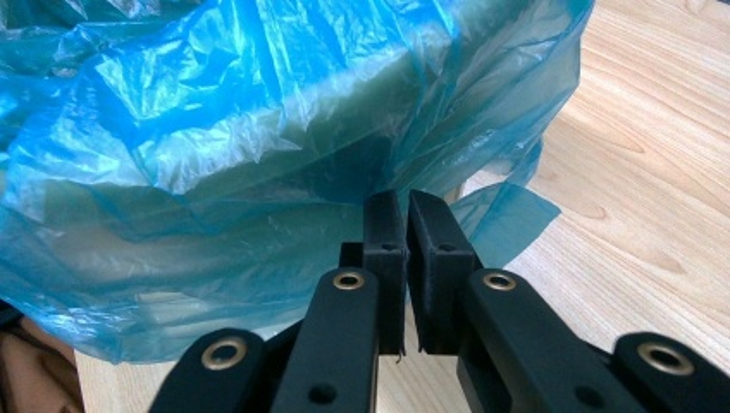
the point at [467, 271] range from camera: 8 centimetres
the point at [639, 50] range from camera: 32 centimetres
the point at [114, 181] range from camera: 7 centimetres
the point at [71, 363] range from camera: 30 centimetres
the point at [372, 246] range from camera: 8 centimetres
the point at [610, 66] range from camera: 32 centimetres
